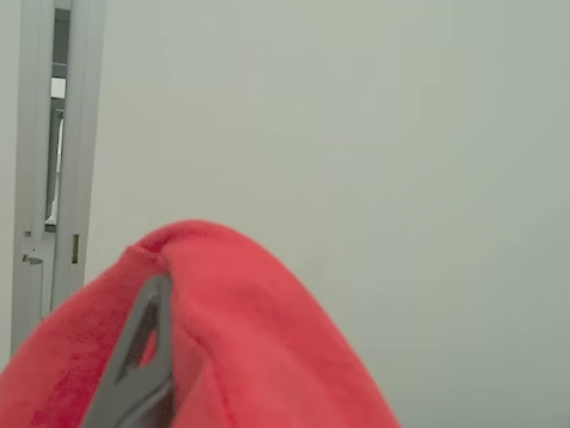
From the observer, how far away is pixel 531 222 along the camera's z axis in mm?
987

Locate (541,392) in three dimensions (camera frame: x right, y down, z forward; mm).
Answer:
(437, 312, 1100)

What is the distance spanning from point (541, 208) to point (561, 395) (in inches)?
14.48

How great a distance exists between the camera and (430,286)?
918mm

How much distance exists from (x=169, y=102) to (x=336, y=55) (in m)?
0.22

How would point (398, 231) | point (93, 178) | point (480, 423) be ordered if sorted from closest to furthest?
1. point (93, 178)
2. point (398, 231)
3. point (480, 423)

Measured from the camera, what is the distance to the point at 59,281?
2.124ft

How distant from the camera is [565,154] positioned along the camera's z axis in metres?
0.98

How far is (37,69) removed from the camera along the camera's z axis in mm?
589

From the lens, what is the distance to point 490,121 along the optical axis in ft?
2.95

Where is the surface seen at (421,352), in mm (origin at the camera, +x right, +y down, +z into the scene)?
(203, 213, 941)

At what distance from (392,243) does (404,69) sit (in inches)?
9.18

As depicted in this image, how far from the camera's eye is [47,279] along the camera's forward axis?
643 mm

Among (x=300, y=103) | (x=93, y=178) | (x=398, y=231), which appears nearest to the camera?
(x=93, y=178)

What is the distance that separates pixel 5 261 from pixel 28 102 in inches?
7.03

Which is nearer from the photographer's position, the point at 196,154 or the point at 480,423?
the point at 196,154

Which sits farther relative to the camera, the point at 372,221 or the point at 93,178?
the point at 372,221

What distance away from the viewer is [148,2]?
24.78 inches

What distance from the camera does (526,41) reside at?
2.937 feet

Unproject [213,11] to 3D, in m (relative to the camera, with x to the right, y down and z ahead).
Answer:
(-0.080, -0.226, 0.667)

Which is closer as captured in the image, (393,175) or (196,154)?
(196,154)

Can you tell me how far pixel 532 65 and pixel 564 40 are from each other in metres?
0.07

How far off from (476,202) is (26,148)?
63.7 cm
